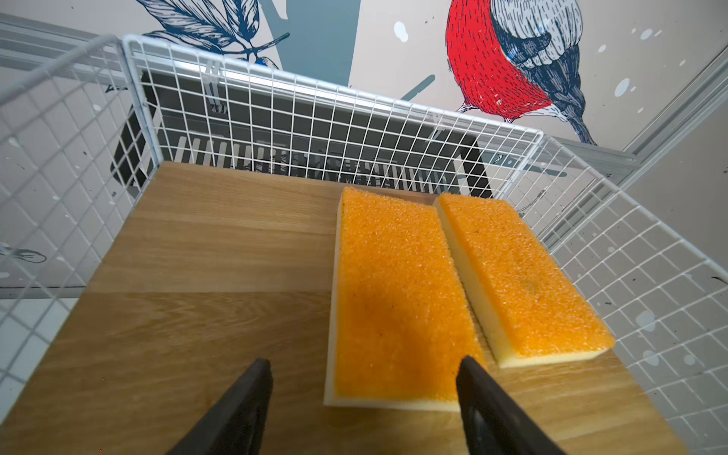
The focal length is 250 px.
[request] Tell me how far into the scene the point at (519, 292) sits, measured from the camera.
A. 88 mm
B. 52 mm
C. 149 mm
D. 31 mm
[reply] C
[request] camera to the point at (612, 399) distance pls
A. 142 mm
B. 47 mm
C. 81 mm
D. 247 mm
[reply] A
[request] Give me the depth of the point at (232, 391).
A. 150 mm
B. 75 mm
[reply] B
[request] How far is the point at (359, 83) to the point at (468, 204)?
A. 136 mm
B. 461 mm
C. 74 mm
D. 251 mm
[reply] D
